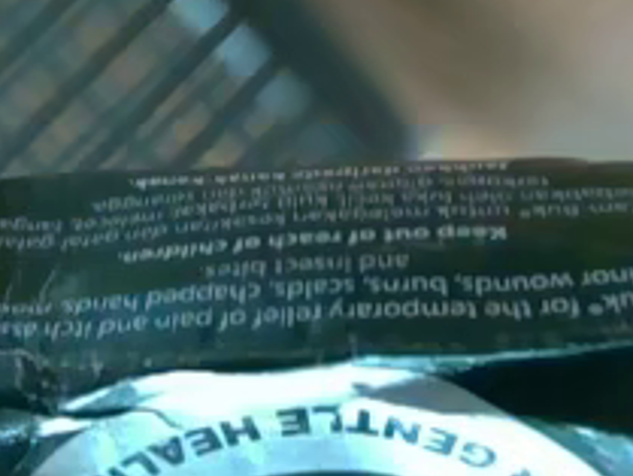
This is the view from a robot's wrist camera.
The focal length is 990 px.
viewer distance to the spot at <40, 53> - 0.51 metres
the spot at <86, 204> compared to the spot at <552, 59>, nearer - the spot at <86, 204>
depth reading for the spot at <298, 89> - 0.57 metres
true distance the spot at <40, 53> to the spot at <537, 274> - 0.48 metres
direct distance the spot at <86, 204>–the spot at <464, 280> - 0.03 metres
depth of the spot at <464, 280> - 0.07 metres
